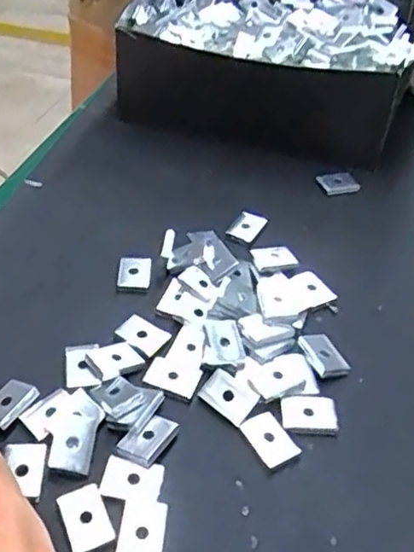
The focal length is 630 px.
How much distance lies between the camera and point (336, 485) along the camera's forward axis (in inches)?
12.68

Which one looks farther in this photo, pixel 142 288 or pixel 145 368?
pixel 142 288

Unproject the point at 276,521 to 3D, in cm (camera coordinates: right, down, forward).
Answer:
(3.2, 11.4, 30.2)

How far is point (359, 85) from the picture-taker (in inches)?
19.38

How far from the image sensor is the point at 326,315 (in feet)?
1.324

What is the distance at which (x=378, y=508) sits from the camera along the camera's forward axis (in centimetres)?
31.5

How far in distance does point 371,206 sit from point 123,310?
0.714 feet

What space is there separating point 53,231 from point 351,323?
219mm

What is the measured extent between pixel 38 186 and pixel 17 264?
0.085 meters

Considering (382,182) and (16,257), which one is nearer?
(16,257)

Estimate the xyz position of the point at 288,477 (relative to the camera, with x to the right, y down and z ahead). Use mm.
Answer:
(40, 100, 321)

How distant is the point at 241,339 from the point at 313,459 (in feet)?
0.247

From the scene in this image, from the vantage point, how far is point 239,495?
0.310m

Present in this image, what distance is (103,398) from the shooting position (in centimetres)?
33.4

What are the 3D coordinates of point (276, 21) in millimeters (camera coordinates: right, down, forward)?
(68, -247, 611)

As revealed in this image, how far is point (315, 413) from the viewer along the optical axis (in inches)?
13.31

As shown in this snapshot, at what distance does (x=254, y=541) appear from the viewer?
294 millimetres

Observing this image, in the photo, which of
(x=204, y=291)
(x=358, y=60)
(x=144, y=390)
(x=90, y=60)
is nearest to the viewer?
(x=144, y=390)

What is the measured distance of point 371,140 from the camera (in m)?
0.517

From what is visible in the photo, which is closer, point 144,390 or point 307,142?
point 144,390

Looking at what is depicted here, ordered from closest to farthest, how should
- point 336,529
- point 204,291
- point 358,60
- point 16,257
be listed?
point 336,529
point 204,291
point 16,257
point 358,60

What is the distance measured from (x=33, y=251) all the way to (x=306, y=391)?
0.213 meters

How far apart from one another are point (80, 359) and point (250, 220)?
0.171 m
